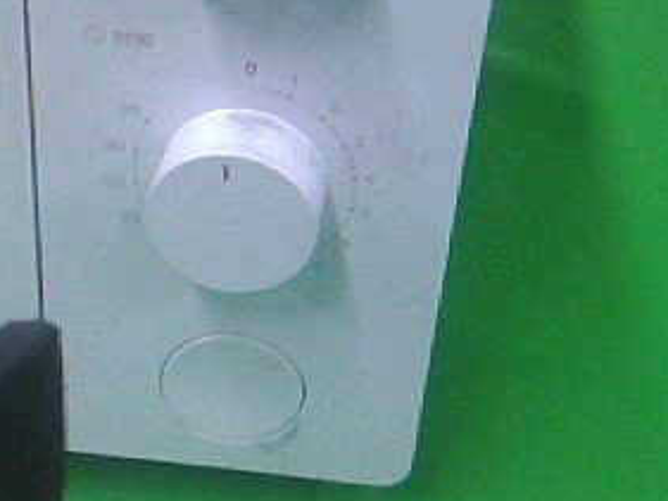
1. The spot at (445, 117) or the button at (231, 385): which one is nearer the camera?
The spot at (445, 117).
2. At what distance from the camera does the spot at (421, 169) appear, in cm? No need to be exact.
~25 cm.
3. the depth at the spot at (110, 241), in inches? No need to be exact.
~11 in.
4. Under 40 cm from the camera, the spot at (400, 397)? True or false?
True.
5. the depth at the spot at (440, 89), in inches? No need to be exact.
~10 in.
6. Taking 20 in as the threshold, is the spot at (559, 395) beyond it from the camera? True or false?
False.
